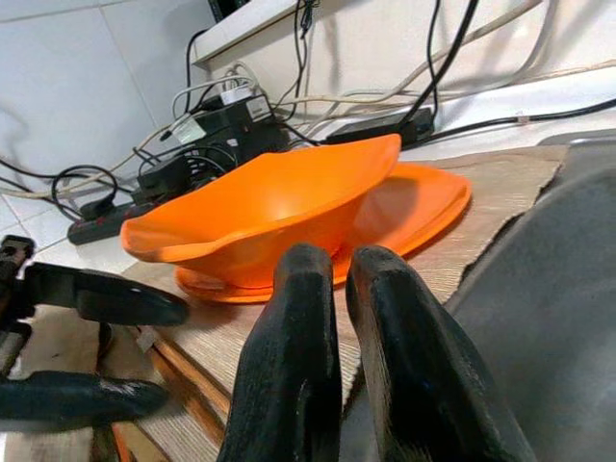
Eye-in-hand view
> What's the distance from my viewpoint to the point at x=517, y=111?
Approximately 15.5 in.
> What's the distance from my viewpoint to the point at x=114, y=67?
Approximately 27.4 in.
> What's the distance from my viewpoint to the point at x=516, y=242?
Approximately 8.8 in.
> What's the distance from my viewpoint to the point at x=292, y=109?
Approximately 25.2 in.
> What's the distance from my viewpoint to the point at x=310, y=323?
Approximately 2.6 in.
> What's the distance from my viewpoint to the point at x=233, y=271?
Approximately 8.9 in.
